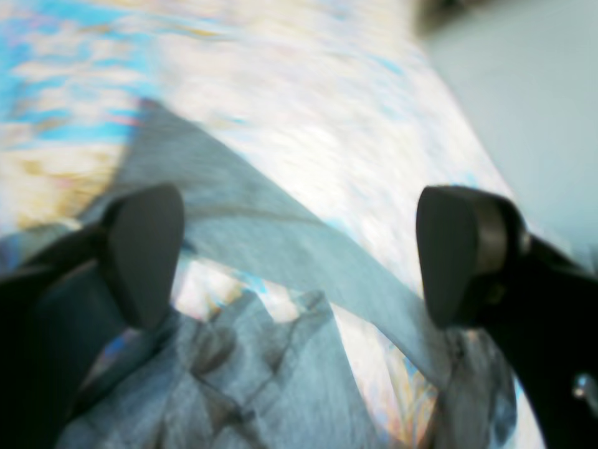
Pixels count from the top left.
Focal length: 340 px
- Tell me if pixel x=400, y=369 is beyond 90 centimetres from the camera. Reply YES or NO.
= NO.
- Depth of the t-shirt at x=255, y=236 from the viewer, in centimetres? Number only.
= 30.5
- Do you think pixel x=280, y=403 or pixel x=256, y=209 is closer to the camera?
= pixel x=280, y=403
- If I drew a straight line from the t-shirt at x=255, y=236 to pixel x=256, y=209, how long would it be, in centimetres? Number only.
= 2.5
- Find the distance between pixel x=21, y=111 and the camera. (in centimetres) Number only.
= 21.5
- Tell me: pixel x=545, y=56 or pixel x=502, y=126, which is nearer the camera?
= pixel x=545, y=56
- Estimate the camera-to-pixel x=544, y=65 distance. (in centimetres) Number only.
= 52.7
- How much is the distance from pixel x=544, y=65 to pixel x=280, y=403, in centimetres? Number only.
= 62.6
